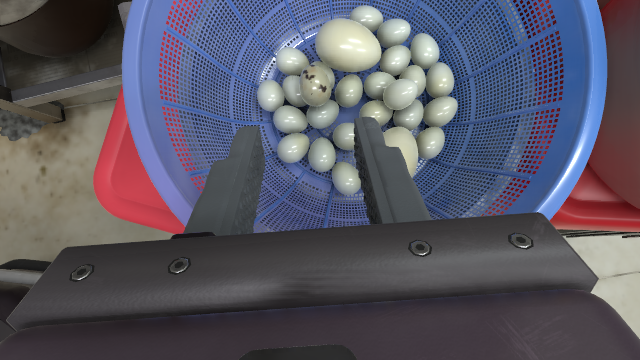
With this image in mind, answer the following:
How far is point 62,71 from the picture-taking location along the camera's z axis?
573mm

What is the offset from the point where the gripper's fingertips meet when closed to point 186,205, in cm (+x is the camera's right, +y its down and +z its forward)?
(-7.1, 3.3, 3.5)

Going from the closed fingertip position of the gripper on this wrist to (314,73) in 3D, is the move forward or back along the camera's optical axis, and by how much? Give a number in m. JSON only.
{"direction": "forward", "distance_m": 0.101}

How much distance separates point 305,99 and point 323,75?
0.076 feet

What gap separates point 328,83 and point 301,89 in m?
0.022

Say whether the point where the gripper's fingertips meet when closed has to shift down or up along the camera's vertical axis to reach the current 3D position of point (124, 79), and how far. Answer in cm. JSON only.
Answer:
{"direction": "up", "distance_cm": 4.1}

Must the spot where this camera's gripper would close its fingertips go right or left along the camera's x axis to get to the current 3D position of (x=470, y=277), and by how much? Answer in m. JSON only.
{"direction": "right", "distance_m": 0.034}

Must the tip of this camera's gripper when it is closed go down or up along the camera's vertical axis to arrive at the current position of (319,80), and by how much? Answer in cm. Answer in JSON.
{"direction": "up", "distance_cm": 5.8}

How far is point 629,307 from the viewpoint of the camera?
25.15 inches

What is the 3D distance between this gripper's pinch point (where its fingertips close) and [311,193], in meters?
0.147

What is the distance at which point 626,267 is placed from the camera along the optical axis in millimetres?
645

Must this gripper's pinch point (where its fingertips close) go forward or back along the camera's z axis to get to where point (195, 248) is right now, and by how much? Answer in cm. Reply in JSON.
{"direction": "back", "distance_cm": 8.7}

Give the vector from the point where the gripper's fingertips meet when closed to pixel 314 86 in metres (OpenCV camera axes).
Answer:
(0.001, -0.053, 0.101)

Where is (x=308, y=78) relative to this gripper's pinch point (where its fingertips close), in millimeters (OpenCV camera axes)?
(-3, -59, 101)

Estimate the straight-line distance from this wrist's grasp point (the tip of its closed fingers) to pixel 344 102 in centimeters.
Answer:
13.6

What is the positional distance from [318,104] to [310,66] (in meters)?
0.029

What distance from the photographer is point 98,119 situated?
689 millimetres

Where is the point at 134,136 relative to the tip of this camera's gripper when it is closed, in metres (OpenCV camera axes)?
(-0.103, -0.007, 0.038)

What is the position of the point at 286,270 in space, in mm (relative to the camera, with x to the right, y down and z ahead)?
(-7, 18, 69)

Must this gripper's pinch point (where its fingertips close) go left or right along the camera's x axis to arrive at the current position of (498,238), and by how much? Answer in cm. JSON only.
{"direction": "right", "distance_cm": 4.3}
